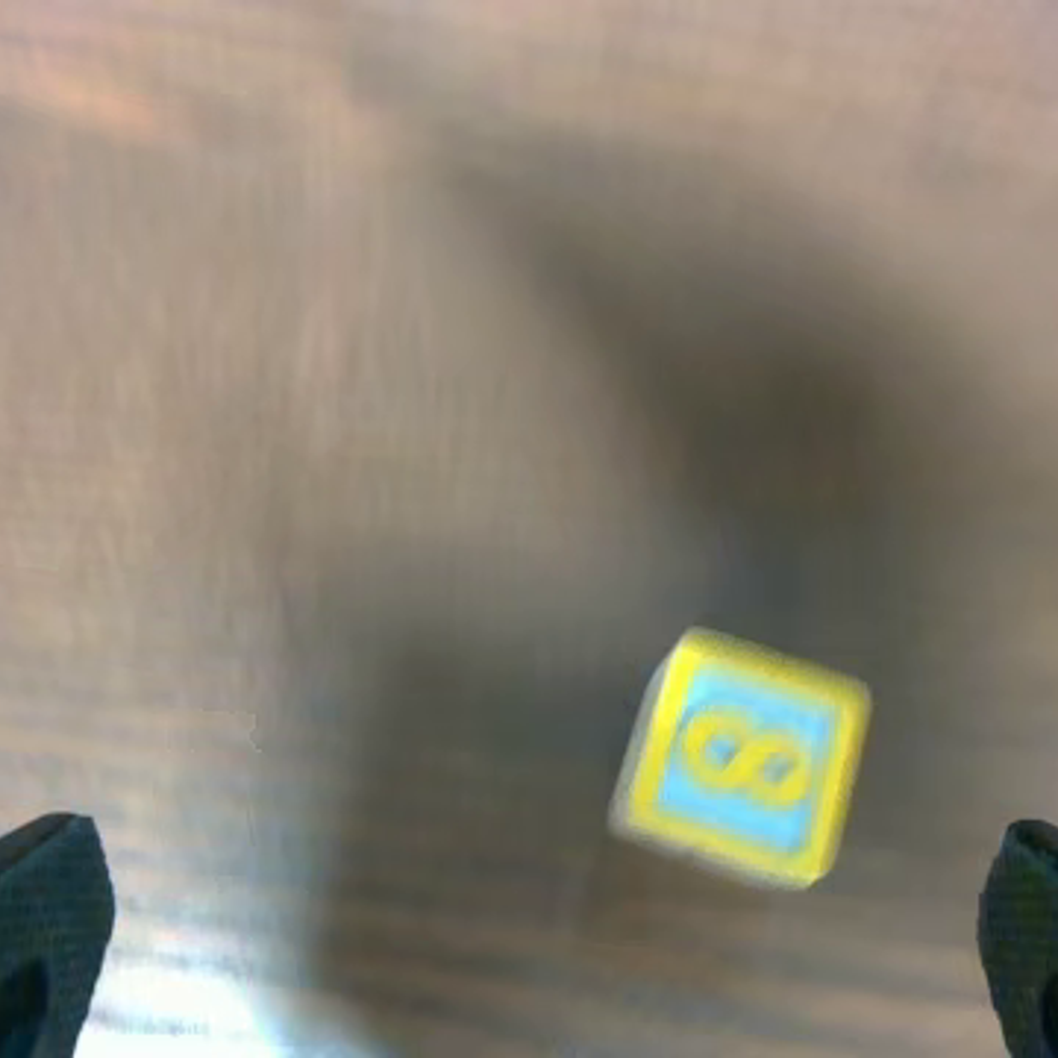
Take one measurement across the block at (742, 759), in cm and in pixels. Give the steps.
Actual size ≈ 3.4 cm
Opposite edges: (639, 725), (849, 795)
Apparent size = √((849 − 639)² + (795 − 725)²) = 221 px
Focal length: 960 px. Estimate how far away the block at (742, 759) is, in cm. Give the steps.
Depth = focal length × actual size ÷ apparent size = 960 × 3.4 ÷ 221 = 14.8 cm
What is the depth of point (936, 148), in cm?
22.6
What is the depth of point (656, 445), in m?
0.198
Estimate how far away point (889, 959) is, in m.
0.166
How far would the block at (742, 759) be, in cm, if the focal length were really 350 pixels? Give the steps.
Depth = focal length × actual size ÷ apparent size = 350 × 3.4 ÷ 221 = 5.4 cm
